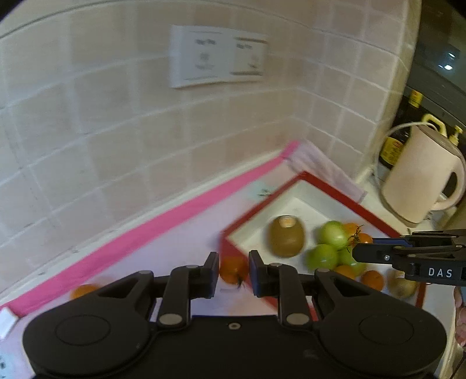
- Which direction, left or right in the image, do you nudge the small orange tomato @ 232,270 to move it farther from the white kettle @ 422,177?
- left
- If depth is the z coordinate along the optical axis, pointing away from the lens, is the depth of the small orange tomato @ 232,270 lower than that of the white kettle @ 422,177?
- yes
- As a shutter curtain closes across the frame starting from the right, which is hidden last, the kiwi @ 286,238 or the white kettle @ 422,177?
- the kiwi
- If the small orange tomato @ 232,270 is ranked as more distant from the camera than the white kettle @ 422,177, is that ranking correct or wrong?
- wrong
